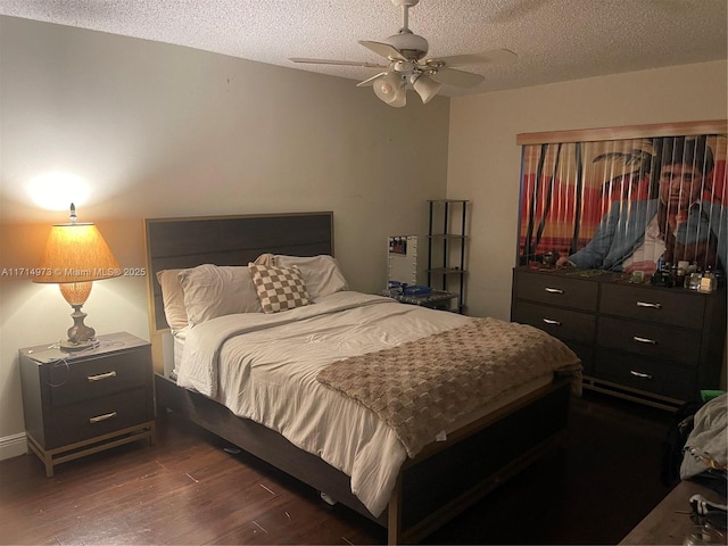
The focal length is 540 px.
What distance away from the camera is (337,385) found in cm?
229

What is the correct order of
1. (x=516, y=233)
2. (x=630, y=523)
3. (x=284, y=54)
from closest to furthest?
(x=630, y=523)
(x=284, y=54)
(x=516, y=233)

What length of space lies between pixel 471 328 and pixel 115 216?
221cm

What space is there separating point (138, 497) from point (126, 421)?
0.53 meters

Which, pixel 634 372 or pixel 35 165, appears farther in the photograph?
pixel 634 372

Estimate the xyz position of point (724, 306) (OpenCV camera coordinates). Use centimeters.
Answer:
(239, 22, 361)

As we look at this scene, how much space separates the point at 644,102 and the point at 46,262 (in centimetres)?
404

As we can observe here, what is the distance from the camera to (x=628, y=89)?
4.04 m

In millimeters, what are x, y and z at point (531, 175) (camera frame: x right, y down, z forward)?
(1444, -837, 4676)

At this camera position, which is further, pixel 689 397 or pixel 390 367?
pixel 689 397

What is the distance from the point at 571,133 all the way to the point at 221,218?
2809 mm

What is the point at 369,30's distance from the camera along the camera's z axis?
2998mm

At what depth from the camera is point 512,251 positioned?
4.89m

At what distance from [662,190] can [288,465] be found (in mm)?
3240

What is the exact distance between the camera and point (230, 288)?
3406 millimetres

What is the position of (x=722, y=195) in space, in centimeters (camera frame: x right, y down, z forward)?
(243, -53, 368)

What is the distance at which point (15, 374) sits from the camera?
9.71 ft

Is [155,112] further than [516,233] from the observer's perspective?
No

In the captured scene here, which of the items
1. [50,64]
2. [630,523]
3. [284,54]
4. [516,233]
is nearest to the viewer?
[630,523]

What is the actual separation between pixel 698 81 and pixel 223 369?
3.63 meters

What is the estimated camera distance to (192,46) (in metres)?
3.40

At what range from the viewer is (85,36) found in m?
3.01

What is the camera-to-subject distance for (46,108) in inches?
115
